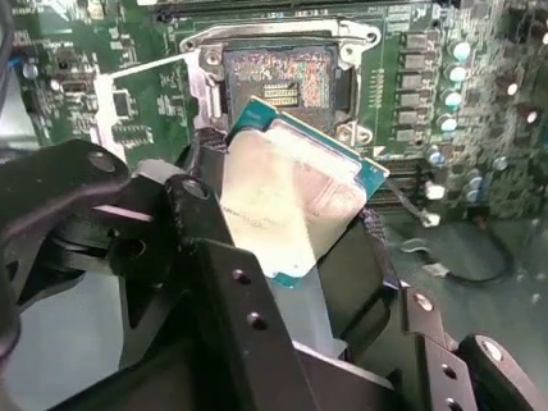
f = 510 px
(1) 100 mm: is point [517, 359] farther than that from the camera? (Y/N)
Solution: Y
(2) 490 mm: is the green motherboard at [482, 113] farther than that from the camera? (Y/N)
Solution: N
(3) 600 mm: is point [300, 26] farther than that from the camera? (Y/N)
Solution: N
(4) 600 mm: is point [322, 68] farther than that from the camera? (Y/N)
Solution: N
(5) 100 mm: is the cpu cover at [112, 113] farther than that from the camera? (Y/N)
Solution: Y
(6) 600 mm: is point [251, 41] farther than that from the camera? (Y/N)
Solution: N
